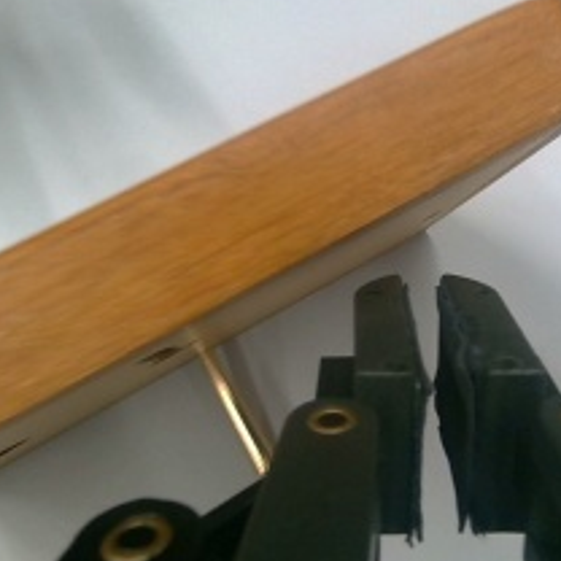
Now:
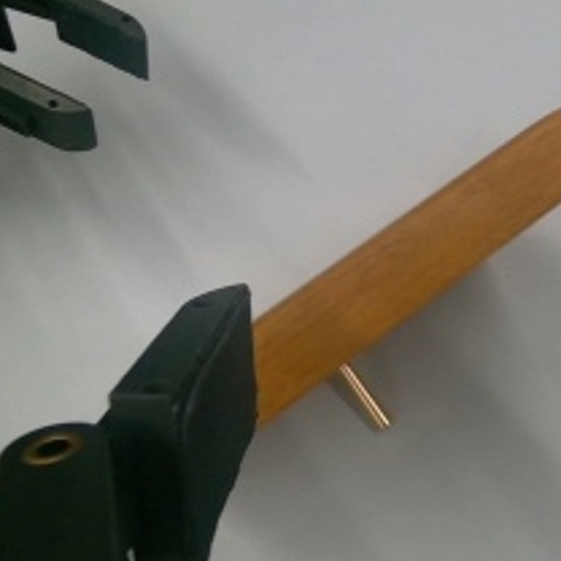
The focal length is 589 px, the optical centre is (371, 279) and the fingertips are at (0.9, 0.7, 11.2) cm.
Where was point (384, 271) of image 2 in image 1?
[170, 220]
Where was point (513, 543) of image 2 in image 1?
out of view
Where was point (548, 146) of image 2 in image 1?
[497, 53]
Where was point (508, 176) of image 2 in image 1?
[421, 91]
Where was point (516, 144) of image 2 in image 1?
[443, 43]
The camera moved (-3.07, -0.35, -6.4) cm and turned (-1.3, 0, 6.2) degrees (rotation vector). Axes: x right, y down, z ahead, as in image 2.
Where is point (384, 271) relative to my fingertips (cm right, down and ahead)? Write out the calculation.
Match in image 1: (170, 220)
Lens distortion: small
With the camera's turn undone = (170, 220) rotated by (1.3, 0, -6.2) degrees = (164, 229)
Disparity in x = 164 - 384 = -220 px
Pixels from centre = 164 - 371 = -207 px
Depth = (focal length * move right - pixels from centre * move ahead) / disparity = (589 * (-3.07) - (-207) * (-6.4)) / (-220) = (-1808.23 - 1324.8) / (-220) = -3133.03 / (-220) = 14.2 cm
Right of the camera = (x - centre x) * depth / focal length = (384 - 371) * 14.2 / 589 = 0.3 cm
Down from the camera = (y - centre y) * depth / focal length = (271 - 279) * 14.2 / 589 = -0.2 cm
From the fingertips = (right, down, depth) - fingertips = (0.3, -0.2, 14.2) - (0.9, 0.7, 11.2) = (-0.6, -0.9, 3.0) cm
Between the fingers? no
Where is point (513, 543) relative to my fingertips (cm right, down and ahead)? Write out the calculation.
Match in image 1: out of view, so can't triangulate
Estimated depth ≈ 21.5 cm
Right of the camera = (x - centre x) * depth / focal length = (513 - 371) * 21.5 / 589 = 5.2 cm
Down from the camera = (y - centre y) * depth / focal length = (543 - 279) * 21.5 / 589 = 9.6 cm
From the fingertips = (right, down, depth) - fingertips = (5.2, 9.6, 21.5) - (0.9, 0.7, 11.2) = (4.3, 8.9, 10.3) cm
Between the fingers? no
